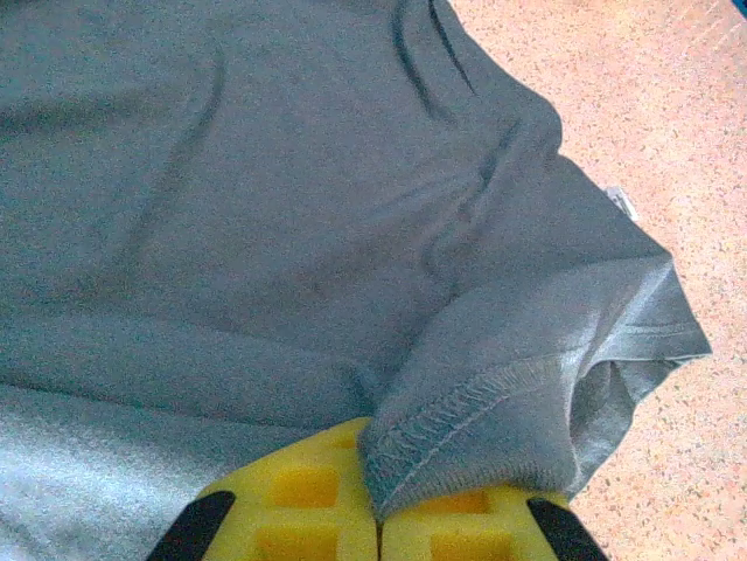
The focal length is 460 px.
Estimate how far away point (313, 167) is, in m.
0.27
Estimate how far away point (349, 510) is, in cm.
6.1
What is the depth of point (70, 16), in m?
0.26
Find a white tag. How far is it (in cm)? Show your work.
Position in the image: (615, 193)
Edges: (610, 188), (638, 215)
Size in pixels = sqrt((638 - 610)**2 + (215 - 188)**2) = 39 px
Real size ~ 2.8 cm
Distance = focal length * real size / size in pixels = 460 * 2.8 / 39 = 33.0 cm
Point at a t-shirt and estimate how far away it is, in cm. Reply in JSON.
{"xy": [292, 219], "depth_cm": 25.5}
